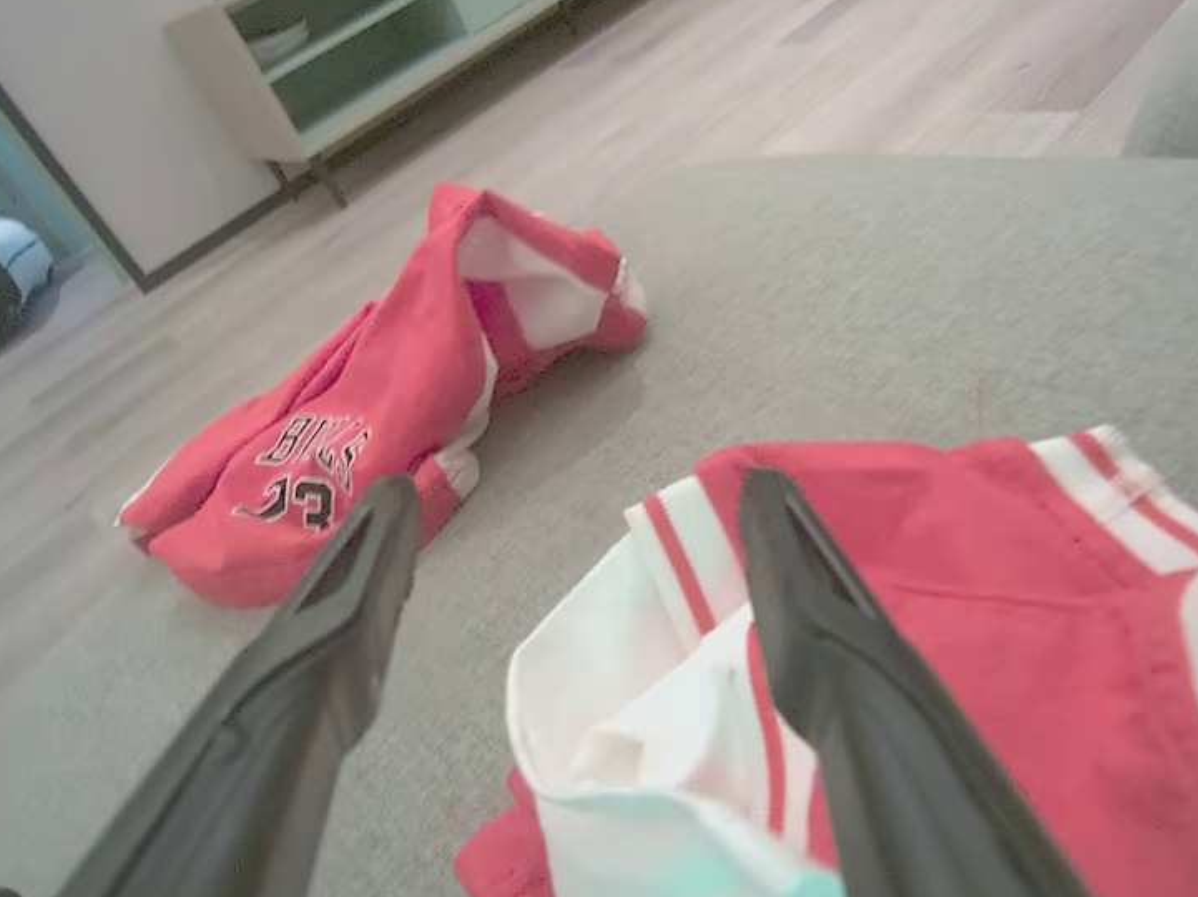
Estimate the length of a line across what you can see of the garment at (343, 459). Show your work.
Actual size ≈ 18.8 cm
Opposite edges: (208, 598), (570, 230)
Size in the image = √((570 - 208)² + (598 - 230)²) = 516 px
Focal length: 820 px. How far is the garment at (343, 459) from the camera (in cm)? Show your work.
Distance from the camera = focal length × actual size / size in the image = 820 × 18.8 / 516 = 29.9 cm
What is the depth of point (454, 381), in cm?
26.9
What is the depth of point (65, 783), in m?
0.291
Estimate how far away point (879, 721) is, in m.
0.072
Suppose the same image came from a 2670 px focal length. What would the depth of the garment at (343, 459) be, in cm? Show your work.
Distance from the camera = focal length × actual size / size in the image = 2670 × 18.8 / 516 = 97.3 cm
